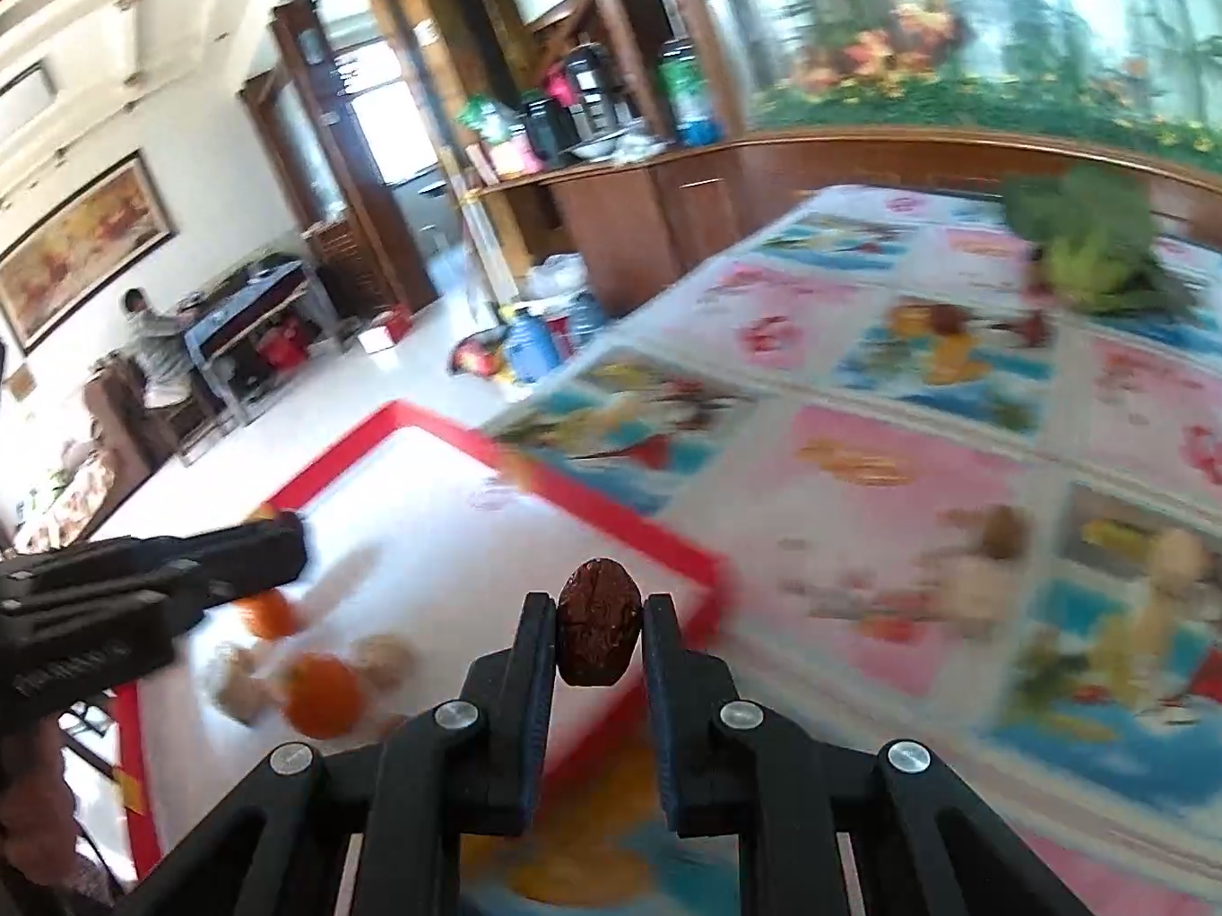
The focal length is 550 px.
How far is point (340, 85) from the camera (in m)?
2.62
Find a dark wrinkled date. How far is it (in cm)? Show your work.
Pixel: (602, 610)
Edge pixels: (598, 558), (598, 685)
Span in the image = 685 - 558 = 127 px
Real span ≈ 2.7 cm
Distance from the camera = focal length × real span / span in the image = 550 × 2.7 / 127 = 11.7 cm
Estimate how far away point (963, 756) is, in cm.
12.5
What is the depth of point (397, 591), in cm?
24.7
